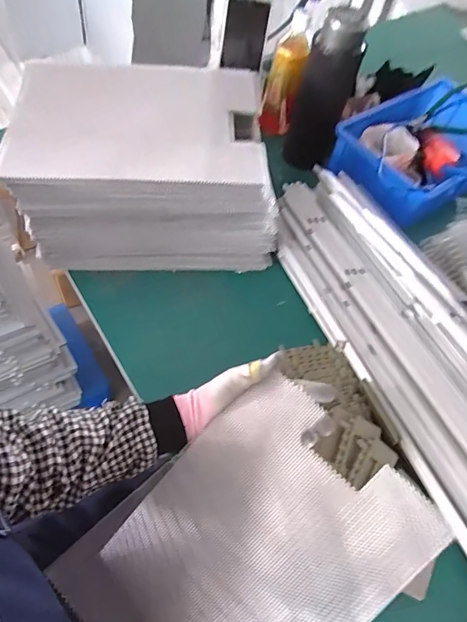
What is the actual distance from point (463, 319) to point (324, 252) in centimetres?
21.1

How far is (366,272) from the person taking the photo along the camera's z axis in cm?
64.9

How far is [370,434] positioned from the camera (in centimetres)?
49.1

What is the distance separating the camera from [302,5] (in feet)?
2.57

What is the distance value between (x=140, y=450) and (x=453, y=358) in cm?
41.1

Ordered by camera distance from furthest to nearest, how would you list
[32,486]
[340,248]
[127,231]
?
[340,248] > [127,231] > [32,486]

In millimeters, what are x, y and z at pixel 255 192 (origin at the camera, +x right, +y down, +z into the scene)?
(25, -149, 573)

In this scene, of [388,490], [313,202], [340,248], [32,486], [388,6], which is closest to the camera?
[32,486]

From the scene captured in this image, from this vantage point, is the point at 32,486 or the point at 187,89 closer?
the point at 32,486

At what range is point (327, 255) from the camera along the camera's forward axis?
0.66 m

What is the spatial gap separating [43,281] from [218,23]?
35.83 inches

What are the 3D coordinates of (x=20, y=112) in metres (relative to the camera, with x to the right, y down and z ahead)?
(-0.322, -0.292, 0.633)

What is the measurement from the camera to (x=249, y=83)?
0.71 metres

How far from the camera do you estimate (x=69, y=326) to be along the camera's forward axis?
1.45 m

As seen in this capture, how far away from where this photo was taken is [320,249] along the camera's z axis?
66.7cm

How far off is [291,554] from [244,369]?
210 mm

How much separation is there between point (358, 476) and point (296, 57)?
0.71 m

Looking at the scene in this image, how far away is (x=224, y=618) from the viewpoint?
412 mm

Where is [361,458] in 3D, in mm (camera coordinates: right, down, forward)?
(147, 173, 475)

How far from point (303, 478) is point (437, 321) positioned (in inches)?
10.91

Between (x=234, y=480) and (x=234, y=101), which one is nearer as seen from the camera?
(x=234, y=480)

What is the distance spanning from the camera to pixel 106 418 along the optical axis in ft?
1.45
